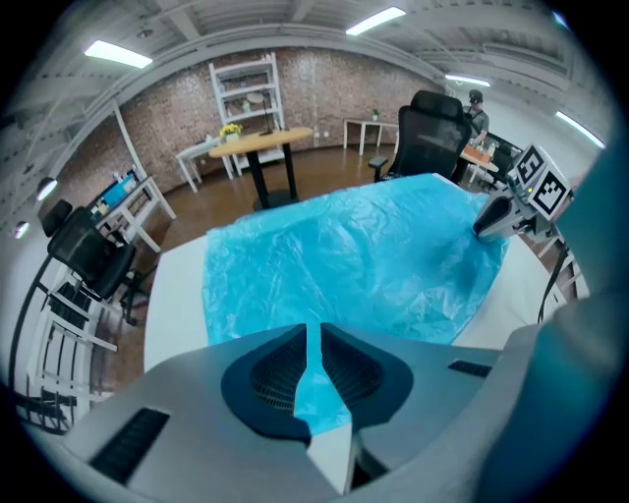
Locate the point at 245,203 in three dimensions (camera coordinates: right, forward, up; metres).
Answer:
(-0.866, 1.806, 0.574)

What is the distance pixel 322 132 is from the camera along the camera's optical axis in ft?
9.75

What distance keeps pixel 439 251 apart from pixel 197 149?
3.15m

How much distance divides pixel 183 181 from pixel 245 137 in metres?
2.49

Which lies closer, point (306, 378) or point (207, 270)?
point (306, 378)

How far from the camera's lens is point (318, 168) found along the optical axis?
2402 mm

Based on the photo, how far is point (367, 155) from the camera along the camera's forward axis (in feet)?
9.40

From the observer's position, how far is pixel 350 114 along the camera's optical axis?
9.221ft

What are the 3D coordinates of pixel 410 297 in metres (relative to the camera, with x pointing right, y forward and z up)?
(0.124, 0.161, -0.062)

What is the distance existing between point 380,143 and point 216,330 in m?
5.11

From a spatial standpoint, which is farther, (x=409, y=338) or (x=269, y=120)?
(x=269, y=120)

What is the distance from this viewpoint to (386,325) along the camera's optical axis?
145 millimetres

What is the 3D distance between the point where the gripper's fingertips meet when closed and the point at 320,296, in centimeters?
6.4

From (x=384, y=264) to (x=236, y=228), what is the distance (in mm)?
254

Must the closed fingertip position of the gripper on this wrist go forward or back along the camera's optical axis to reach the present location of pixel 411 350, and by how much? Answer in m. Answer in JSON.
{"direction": "back", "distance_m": 0.044}

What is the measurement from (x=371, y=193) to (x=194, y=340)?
1.318 feet

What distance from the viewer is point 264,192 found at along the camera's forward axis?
141.3cm

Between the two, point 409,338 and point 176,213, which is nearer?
point 409,338

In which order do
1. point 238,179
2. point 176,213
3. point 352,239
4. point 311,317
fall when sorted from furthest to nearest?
point 238,179 > point 176,213 > point 352,239 > point 311,317

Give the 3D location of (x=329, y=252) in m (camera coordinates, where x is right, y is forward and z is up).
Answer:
(0.026, 0.212, -0.008)

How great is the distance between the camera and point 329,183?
2.00 m

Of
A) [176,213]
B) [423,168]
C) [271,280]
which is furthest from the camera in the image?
[176,213]

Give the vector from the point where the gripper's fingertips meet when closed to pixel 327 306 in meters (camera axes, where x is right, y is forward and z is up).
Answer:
(0.011, 0.056, -0.015)

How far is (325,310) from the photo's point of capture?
0.534ft

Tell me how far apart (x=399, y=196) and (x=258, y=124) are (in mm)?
3469

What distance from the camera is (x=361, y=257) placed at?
0.666 ft

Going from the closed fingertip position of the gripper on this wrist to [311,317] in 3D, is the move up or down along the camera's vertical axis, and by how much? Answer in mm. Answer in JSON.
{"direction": "down", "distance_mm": 27}
